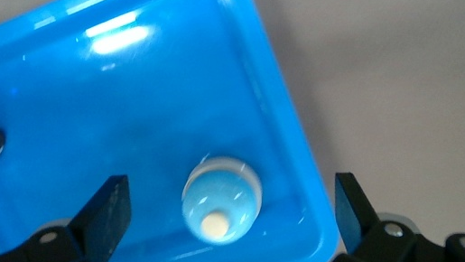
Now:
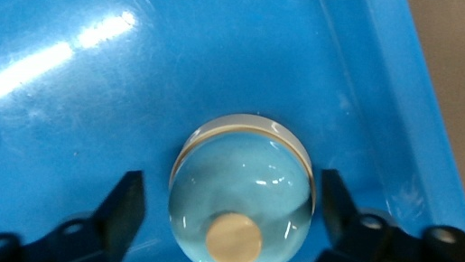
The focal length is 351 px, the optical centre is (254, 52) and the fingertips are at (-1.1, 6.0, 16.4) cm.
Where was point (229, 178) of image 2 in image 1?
[215, 194]
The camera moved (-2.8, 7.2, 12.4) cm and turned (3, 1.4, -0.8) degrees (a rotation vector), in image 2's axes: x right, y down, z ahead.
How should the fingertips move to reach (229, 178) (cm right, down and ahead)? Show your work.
Match in image 1: (215, 194)
Lens distortion: small
Without the rotation = (215, 194) rotated by (-3, -1.4, 0.8) degrees = (203, 216)
Shift in y = 216 - 178 = 38 px
Pixels from centre = 216 - 52 = 164 px
Depth = (focal length * move down - pixels from centre * move ahead) / shift = (351 * 7.2 - 164 * 12.4) / 38 = (2527.2 - 2033.6) / 38 = 493.6 / 38 = 13.0 cm
Right of the camera = (x - centre x) * depth / focal length = (229 - 254) * 13.0 / 351 = -0.9 cm
Down from the camera = (y - centre y) * depth / focal length = (178 - 52) * 13.0 / 351 = 4.7 cm
From the fingertips = (right, down, depth) - fingertips = (-0.9, 4.7, 13.0) - (-1.1, 6.0, 16.4) = (0.2, -1.3, -3.4) cm
Between the fingers? maybe
